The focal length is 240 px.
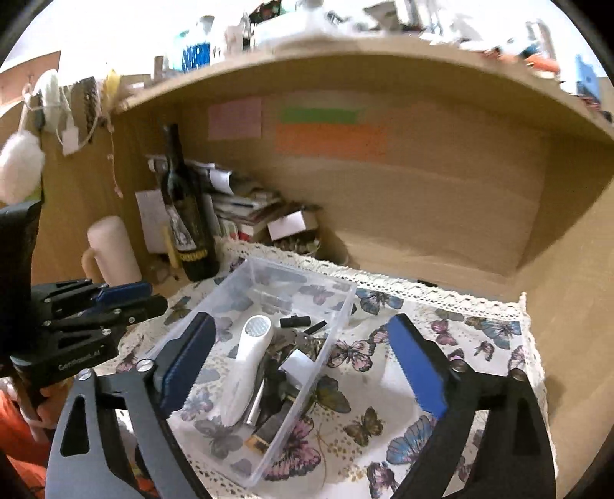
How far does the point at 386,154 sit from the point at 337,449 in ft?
1.381

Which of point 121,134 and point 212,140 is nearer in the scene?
point 121,134

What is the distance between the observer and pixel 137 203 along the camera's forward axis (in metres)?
0.411

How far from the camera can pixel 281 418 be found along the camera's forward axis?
0.666ft

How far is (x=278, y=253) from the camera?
1.356 feet

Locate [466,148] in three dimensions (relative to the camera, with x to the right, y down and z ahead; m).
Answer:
(0.267, -0.172, 0.287)

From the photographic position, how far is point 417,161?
1.112 ft

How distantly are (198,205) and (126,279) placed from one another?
21.3 cm

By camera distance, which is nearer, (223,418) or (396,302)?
(223,418)

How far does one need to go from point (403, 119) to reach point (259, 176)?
307 millimetres

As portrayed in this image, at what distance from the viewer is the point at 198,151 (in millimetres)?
506

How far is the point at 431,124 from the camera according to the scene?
0.295m

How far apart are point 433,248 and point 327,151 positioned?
266 mm

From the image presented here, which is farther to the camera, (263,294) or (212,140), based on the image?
(212,140)

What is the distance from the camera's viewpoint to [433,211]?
367mm

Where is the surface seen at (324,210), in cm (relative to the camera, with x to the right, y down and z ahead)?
(4.6, -8.7, 45.7)

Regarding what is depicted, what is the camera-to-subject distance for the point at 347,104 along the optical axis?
1.104 ft
